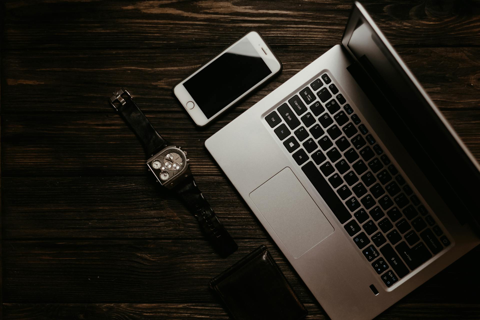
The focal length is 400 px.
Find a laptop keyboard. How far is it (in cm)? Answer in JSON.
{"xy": [357, 180], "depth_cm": 51.7}
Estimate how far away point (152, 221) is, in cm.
57.0
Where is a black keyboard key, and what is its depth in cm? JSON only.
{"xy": [326, 192], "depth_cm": 52.1}
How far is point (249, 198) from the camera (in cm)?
53.8
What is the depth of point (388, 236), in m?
0.511
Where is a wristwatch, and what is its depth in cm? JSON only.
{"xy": [172, 171], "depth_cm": 54.6}
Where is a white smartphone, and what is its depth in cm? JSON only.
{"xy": [227, 78], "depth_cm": 56.2}
